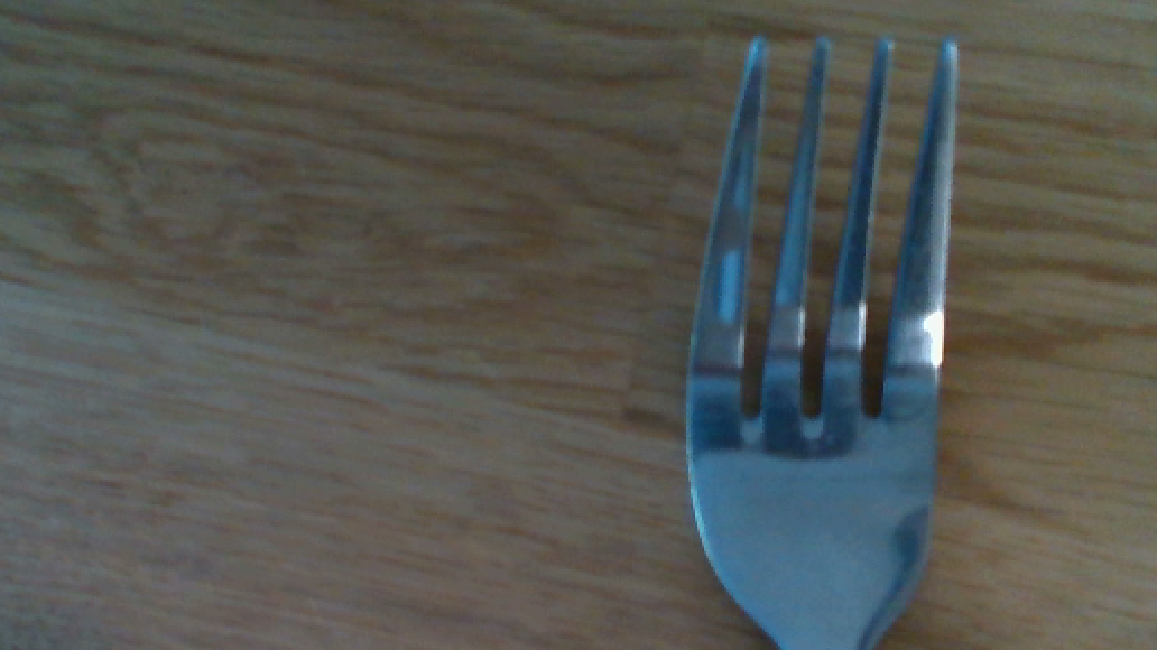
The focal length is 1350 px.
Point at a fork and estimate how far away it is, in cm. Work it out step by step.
Pixel: (810, 503)
Edge pixels: (691, 484), (930, 498)
Apparent span = √((930 - 691)² + (498 - 484)²) = 239 px
True span ≈ 2.8 cm
Depth = focal length · true span / apparent span = 1350 · 2.8 / 239 = 15.8 cm
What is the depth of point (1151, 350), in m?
0.166
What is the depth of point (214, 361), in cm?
16.6
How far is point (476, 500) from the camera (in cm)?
16.4
